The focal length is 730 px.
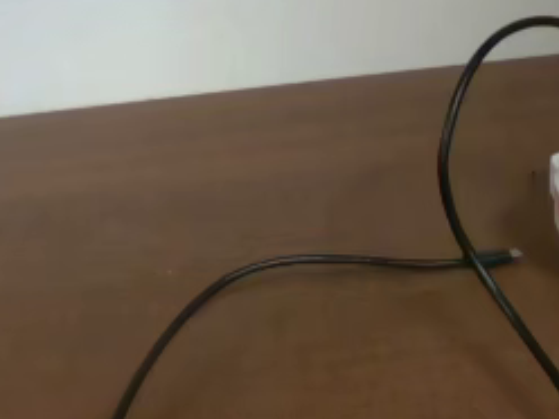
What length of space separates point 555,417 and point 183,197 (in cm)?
28.1

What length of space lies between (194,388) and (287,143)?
23.9cm

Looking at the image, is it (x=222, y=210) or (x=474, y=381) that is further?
(x=222, y=210)

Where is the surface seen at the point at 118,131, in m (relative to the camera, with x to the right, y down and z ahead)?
(-0.129, -0.063, 0.598)

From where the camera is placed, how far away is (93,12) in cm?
60.2

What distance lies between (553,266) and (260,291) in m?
0.16

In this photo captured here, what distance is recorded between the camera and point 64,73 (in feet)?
2.08

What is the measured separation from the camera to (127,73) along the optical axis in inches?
24.85

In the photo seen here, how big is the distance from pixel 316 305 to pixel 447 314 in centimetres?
6.7

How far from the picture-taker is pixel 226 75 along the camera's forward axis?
2.065ft

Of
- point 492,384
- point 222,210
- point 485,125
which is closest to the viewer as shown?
point 492,384

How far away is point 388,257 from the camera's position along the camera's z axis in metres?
0.41

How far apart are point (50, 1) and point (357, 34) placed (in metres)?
0.25

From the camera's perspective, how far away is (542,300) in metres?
0.36

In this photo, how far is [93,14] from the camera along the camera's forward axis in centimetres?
60.3

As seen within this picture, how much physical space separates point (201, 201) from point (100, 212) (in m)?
0.07

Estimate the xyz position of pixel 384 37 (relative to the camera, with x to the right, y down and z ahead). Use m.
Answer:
(0.089, -0.145, 0.605)

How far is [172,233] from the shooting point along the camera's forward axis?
46.0 centimetres

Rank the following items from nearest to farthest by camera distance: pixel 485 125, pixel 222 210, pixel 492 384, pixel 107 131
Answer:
pixel 492 384 < pixel 222 210 < pixel 485 125 < pixel 107 131

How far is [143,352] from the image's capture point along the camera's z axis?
0.38m

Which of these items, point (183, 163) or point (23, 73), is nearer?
point (183, 163)

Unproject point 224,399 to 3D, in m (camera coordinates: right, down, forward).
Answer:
(-0.024, 0.085, 0.338)

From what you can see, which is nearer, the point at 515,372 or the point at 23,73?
the point at 515,372
